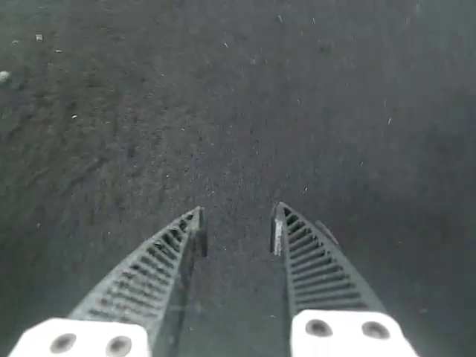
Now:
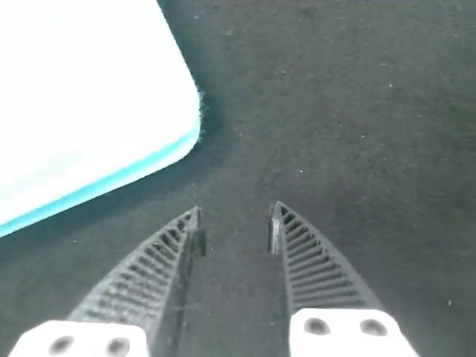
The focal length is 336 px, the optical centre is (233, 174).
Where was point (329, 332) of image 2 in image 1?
on the gripper
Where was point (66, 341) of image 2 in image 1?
on the gripper
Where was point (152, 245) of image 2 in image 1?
on the gripper
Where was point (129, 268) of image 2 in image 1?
on the gripper
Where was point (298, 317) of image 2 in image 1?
on the gripper
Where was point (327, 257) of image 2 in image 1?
on the gripper
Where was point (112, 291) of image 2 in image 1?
on the gripper
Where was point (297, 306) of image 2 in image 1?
on the gripper
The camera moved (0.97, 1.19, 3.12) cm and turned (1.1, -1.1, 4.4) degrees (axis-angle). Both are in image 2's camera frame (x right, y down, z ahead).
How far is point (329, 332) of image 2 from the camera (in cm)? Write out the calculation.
Same point in image 1: it moves with the camera, so can't triangulate
Depth: about 7.5 cm
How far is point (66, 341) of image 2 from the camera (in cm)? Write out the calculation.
Same point in image 1: it moves with the camera, so can't triangulate
Depth: about 7.4 cm
